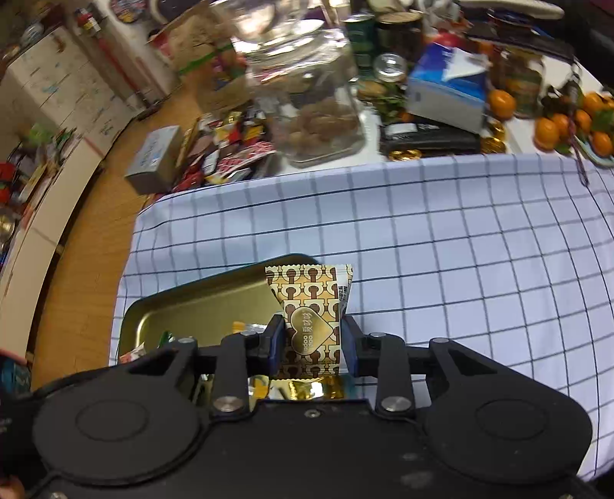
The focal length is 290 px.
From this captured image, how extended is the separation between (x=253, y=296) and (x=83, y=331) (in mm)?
1026

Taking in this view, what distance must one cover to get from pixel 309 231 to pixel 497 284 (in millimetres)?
208

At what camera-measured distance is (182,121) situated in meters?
1.383

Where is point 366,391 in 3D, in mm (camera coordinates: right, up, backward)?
(46, -123, -230)

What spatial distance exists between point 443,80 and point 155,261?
0.438 m

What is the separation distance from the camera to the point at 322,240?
316 mm

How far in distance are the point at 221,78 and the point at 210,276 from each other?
38.1cm

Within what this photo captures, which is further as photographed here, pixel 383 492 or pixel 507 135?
pixel 507 135

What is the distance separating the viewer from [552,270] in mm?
217

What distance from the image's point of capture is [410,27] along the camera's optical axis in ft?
1.091

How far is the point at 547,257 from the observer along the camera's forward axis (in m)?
0.224

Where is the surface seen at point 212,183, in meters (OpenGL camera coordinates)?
(-0.147, 0.100, -0.388)

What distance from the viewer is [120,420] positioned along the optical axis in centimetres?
4.2

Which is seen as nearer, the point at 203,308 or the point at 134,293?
the point at 203,308

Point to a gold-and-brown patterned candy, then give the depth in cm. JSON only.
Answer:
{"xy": [311, 306], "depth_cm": 13.9}

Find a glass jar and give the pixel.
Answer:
[318,115]

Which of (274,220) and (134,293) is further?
(134,293)

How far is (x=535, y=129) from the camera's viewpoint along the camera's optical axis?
0.894ft

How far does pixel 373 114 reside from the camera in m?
0.379
